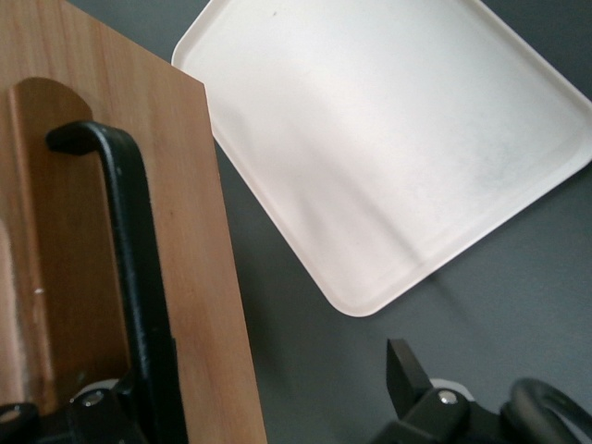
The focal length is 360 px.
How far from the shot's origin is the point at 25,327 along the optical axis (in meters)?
0.12

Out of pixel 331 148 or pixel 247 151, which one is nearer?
pixel 331 148

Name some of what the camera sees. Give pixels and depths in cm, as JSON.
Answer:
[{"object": "handle bar", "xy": [139, 278], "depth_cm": 11.5}]

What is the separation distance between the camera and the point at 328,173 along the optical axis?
361mm

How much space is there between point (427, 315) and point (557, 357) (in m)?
0.10

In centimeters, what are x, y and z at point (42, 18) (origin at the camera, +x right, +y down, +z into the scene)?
(-10.8, -8.5, 14.8)

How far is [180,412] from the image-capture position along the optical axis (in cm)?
11.8

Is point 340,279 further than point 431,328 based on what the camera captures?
Yes

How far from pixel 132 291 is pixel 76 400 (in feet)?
0.11

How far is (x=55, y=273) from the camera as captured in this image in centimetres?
12.6

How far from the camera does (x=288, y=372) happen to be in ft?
1.26

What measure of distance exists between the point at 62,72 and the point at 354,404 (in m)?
0.36

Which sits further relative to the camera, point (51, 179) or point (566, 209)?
point (566, 209)

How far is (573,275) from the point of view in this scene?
0.921 ft

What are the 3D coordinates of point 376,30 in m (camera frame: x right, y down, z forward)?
(0.074, -0.185, 0.340)

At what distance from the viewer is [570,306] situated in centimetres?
28.2

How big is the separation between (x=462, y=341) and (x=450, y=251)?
0.08m

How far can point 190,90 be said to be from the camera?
22.8 centimetres
